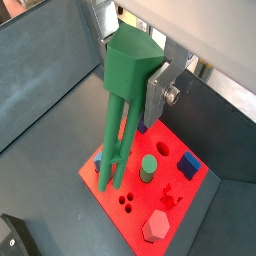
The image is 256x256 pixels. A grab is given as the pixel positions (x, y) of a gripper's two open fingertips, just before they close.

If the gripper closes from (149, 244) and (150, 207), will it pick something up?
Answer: Yes

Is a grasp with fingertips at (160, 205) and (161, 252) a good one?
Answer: Yes

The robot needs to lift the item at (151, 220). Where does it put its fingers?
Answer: [[147, 207], [163, 248]]

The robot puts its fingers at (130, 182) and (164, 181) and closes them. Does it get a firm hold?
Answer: No

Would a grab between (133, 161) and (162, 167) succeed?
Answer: Yes

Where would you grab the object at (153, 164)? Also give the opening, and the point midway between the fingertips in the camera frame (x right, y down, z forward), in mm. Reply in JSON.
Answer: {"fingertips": [[136, 163], [158, 177]], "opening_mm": 55, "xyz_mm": [52, 74, 364]}

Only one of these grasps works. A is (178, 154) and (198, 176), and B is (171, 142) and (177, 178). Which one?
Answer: A

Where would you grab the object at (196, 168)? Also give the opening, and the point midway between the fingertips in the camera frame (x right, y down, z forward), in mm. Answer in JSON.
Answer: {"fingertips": [[171, 161], [203, 172]], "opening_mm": 74, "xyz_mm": [148, 69, 368]}

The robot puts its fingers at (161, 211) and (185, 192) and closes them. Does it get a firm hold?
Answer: Yes

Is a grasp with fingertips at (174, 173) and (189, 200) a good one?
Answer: No

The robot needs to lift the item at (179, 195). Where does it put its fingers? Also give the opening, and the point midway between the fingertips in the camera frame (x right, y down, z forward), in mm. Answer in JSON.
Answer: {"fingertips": [[161, 182], [180, 210]], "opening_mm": 57, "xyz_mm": [100, 113, 342]}

